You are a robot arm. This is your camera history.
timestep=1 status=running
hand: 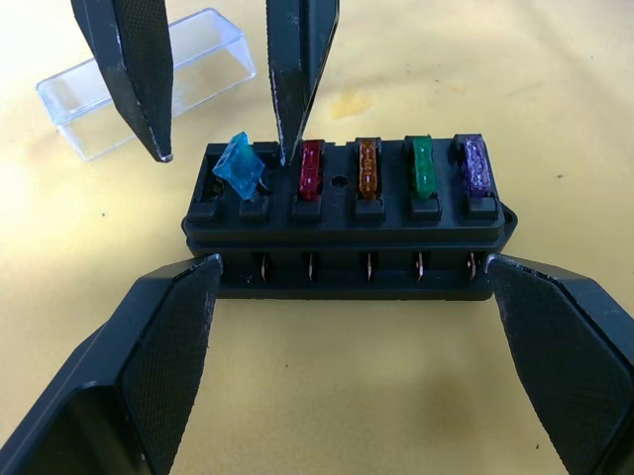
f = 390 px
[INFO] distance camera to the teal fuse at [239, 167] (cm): 11.3
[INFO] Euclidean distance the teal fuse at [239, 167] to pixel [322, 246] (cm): 3.4
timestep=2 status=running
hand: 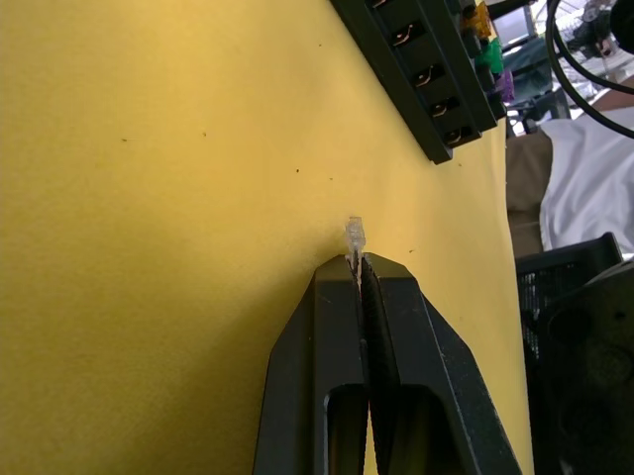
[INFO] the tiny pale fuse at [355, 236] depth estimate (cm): 10.7
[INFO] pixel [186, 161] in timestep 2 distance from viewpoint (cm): 7.7
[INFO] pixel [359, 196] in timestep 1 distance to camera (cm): 11.8
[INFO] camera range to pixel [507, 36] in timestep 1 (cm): 20.6
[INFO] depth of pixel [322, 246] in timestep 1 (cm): 11.8
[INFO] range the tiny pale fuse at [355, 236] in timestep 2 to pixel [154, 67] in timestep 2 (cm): 6.2
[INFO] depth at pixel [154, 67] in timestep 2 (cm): 7.6
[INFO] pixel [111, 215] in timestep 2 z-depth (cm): 6.4
